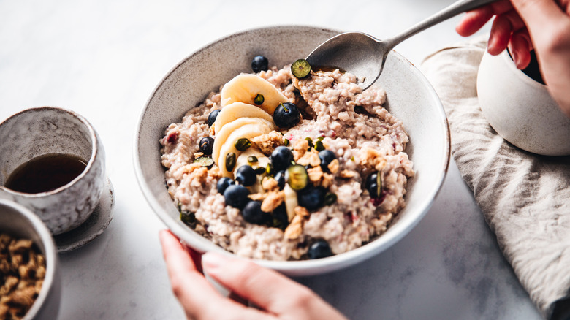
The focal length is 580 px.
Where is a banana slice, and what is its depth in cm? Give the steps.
Position in the image: (251, 90)
Edges: (222, 88), (286, 98)
Size in pixels = sqrt((286 - 222)^2 + (98 - 88)^2) = 65 px
Physical size ≈ 3.5 cm
Distance = focal length * physical size / size in pixels = 580 * 3.5 / 65 = 31.2 cm
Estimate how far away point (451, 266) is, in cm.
30.3
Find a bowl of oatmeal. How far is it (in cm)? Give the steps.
Position in the image: (290, 153)
Edges: (137, 140), (446, 166)
Size in pixels = sqrt((446 - 137)^2 + (166 - 140)^2) = 310 px
Physical size ≈ 16.0 cm
Distance = focal length * physical size / size in pixels = 580 * 16.0 / 310 = 29.9 cm
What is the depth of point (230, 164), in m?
0.294
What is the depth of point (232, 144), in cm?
29.7
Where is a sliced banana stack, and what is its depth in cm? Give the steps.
Position in the image: (246, 127)
Edges: (239, 76), (289, 219)
Size in pixels = sqrt((289 - 239)^2 + (219 - 76)^2) = 151 px
Physical size ≈ 8.1 cm
Distance = focal length * physical size / size in pixels = 580 * 8.1 / 151 = 31.1 cm
